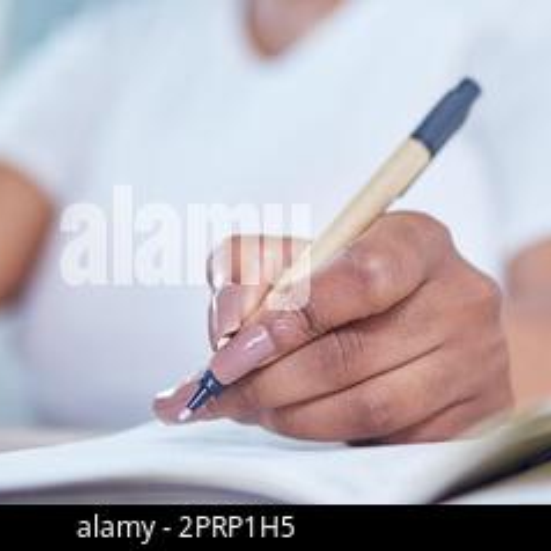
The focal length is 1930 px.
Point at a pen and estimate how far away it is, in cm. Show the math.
Location: (369, 204)
Edge pixels: (179, 420), (475, 82)
Size in pixels = sqrt((475 - 179)**2 + (420 - 82)**2) = 449 px
Real size ~ 13.0 cm
Distance = focal length * real size / size in pixels = 1930 * 13.0 / 449 = 55.9 cm
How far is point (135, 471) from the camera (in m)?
0.504
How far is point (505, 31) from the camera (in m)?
0.737
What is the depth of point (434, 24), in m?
0.765
